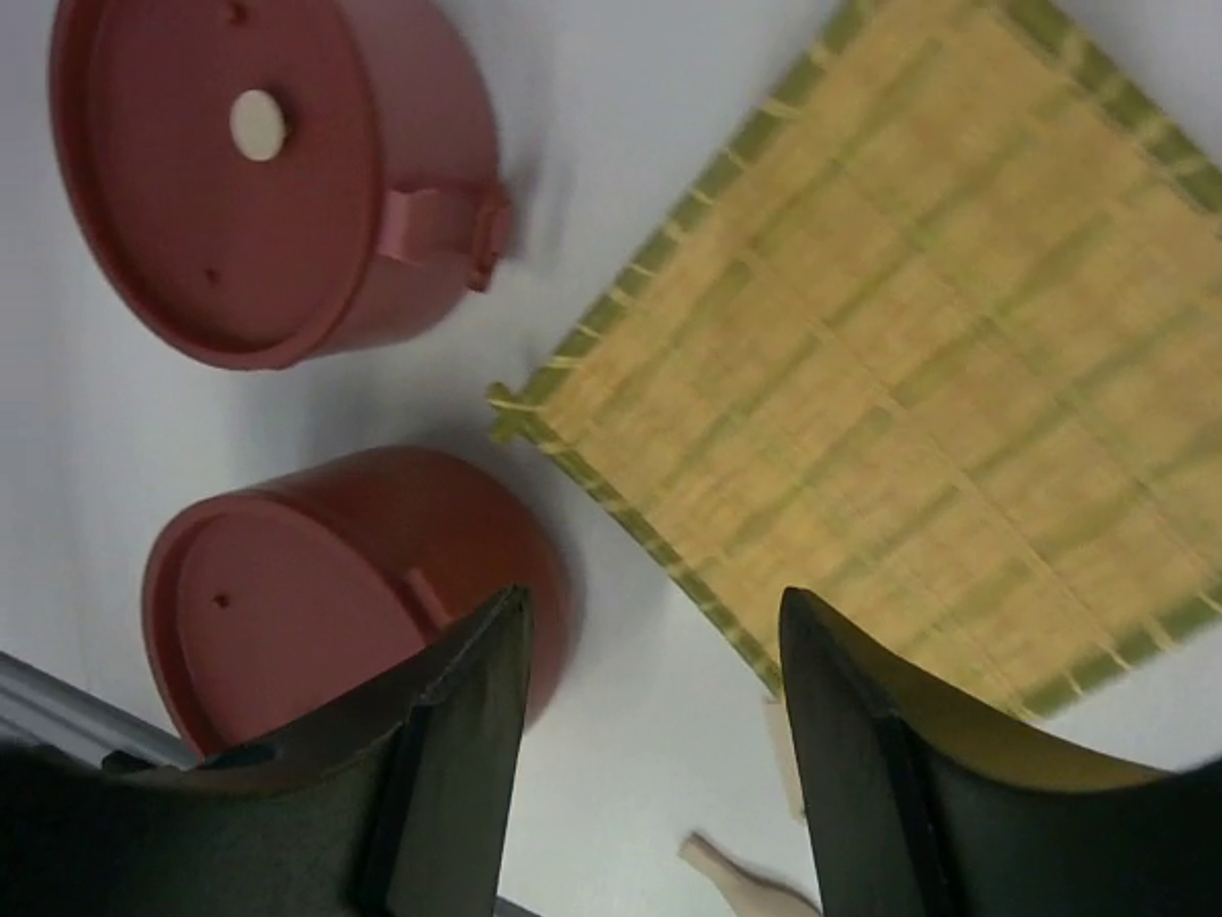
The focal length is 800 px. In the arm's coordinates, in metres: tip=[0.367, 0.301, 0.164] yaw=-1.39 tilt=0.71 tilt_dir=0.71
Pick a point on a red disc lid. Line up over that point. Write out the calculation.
Red disc lid: at (215, 127)
Spot straight below the gripper: (827, 452)
Error right in the image ≈ -0.197 m
Error up in the image ≈ 0.111 m
Image right, in the arm's axes = (cos(yaw), sin(yaw)) = (cos(-1.39), sin(-1.39)) = (0.180, -0.984)
Image up, in the arm's axes = (-sin(yaw), cos(yaw)) = (0.984, 0.180)
Move = error right × image right + error up × image up = -0.197 × (0.180, -0.984) + 0.111 × (0.984, 0.180) = (0.074, 0.214) m
New position = tip + move = (0.367, 0.301) + (0.074, 0.214) = (0.441, 0.515) m
Length of the move = √(0.074² + 0.214²) = 0.226 m
Lined up before the move (within 0.02 m)? 0.226 ≥ 0.02, so no
